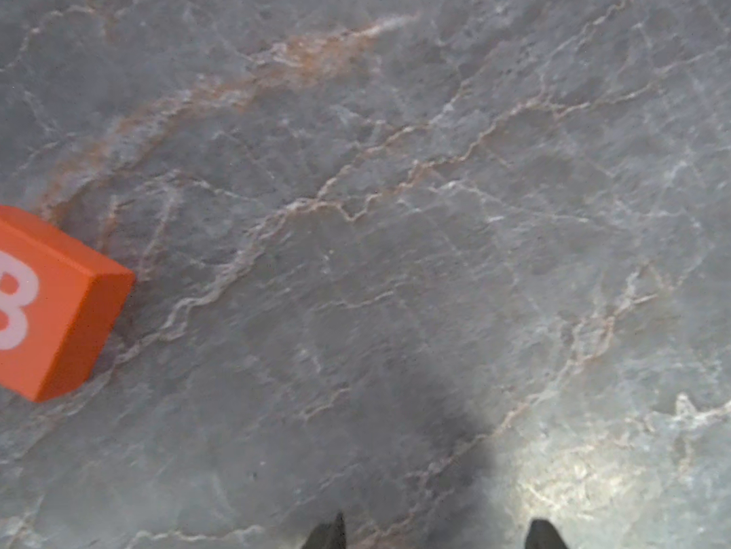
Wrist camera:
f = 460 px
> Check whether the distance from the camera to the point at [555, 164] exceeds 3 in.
Yes
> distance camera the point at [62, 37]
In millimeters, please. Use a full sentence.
The camera sees the point at [62, 37] at a depth of 116 mm.
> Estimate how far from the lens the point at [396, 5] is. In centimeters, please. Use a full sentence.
Along the camera's viewing axis, the point at [396, 5] is 10.9 cm out.
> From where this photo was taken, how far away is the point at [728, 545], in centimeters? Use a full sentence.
The point at [728, 545] sits 10.4 cm from the camera.
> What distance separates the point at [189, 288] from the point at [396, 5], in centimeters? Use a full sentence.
The segment joining the point at [189, 288] and the point at [396, 5] has a length of 7.9 cm.
